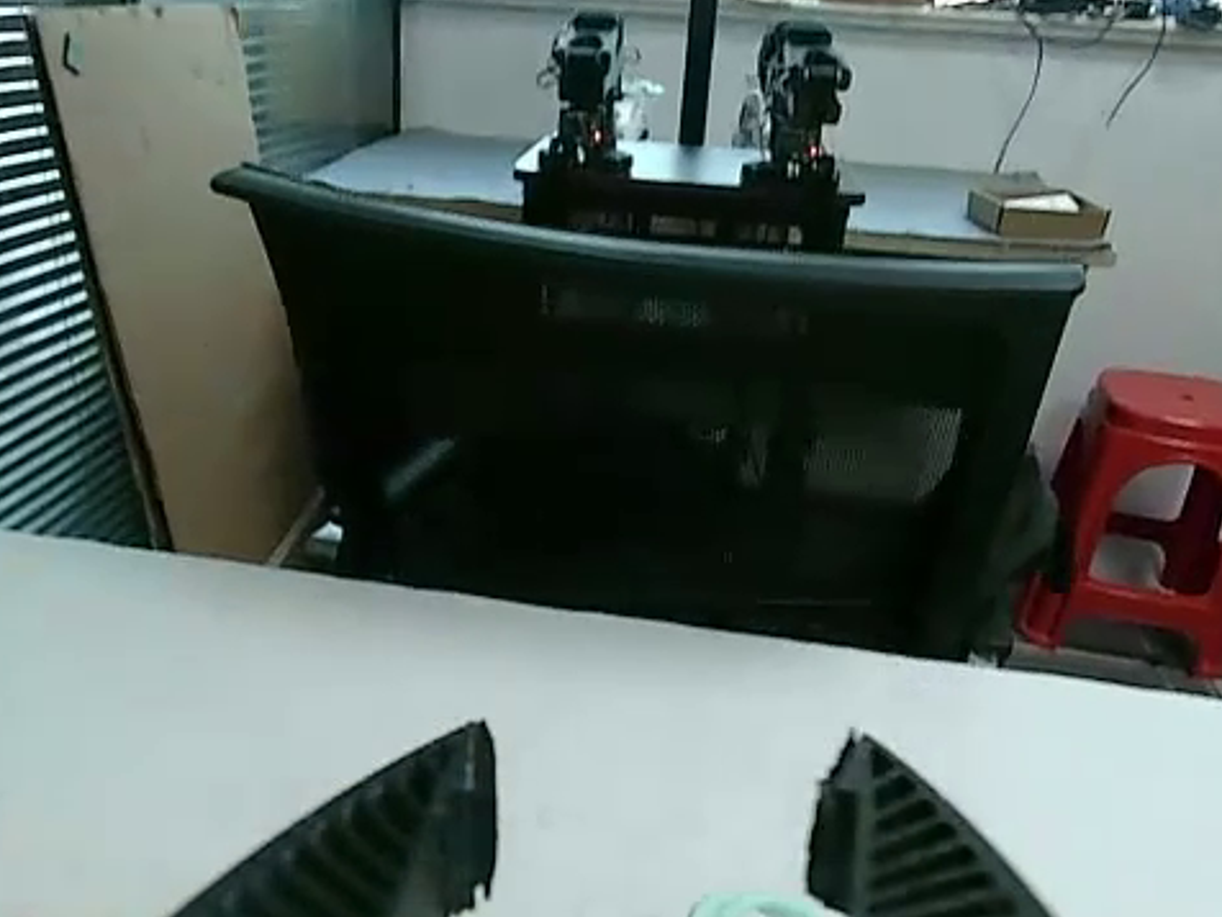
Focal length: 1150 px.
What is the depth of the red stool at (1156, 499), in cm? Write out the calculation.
Real size: about 40.5 cm
Endpoints: (1130, 619), (1184, 376)
Apparent size = sqrt((1184 - 1130)^2 + (619 - 376)^2) = 249 px
Depth = focal length * real size / apparent size = 1150 * 40.5 / 249 = 187.0 cm
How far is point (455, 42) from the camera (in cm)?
194.6
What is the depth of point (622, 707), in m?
0.521
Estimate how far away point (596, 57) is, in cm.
115.3
